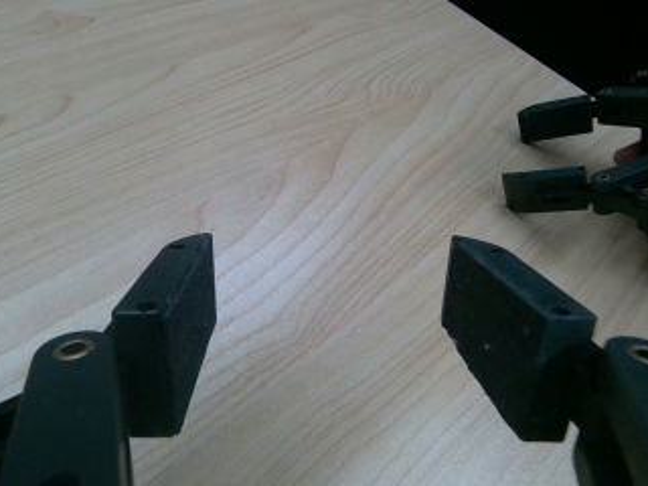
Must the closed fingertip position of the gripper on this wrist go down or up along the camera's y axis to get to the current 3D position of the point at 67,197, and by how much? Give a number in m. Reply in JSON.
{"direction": "up", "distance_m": 0.028}

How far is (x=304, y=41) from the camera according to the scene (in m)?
0.30

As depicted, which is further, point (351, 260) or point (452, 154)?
point (452, 154)

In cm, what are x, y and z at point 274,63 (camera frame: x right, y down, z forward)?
(-3.2, -11.5, 28.0)

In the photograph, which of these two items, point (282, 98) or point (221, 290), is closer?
point (221, 290)

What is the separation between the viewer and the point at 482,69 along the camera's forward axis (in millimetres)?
349

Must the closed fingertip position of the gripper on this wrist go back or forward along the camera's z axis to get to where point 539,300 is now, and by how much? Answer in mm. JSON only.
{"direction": "back", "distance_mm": 38}

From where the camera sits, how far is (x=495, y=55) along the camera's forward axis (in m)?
0.37

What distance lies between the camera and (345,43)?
31.8cm

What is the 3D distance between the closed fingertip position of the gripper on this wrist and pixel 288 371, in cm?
7.0

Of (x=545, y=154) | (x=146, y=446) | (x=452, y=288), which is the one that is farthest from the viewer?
(x=545, y=154)

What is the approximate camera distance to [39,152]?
0.19 meters

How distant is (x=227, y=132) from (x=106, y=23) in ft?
0.38

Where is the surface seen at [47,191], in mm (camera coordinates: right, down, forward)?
(-121, -23, 183)

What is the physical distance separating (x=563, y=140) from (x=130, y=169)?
285mm

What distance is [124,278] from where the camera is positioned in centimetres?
17.1

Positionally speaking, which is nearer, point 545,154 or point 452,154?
point 452,154

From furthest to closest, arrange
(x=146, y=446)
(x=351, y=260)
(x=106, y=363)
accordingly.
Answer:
(x=351, y=260) → (x=146, y=446) → (x=106, y=363)

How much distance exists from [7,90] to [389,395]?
0.767 feet

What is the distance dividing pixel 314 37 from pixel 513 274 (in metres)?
0.28

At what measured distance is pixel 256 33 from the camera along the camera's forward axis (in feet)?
0.97

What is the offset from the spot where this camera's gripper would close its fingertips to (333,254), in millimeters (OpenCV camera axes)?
(4, -2, 93)

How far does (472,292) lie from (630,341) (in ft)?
0.09

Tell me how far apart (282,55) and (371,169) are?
106 mm

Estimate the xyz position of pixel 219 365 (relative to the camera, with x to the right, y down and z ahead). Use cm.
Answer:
(-3.9, 4.6, 16.2)

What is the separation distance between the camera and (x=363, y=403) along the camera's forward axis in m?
0.17

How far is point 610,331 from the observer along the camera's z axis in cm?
22.9
